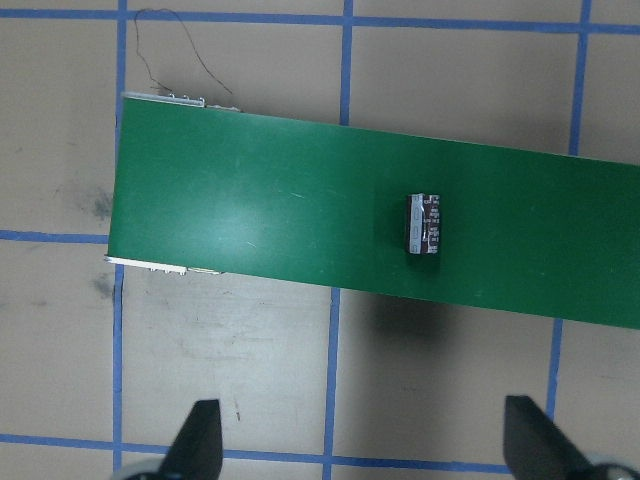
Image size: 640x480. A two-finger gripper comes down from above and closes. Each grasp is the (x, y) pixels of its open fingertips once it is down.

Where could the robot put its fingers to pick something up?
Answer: [[393, 223], [446, 223]]

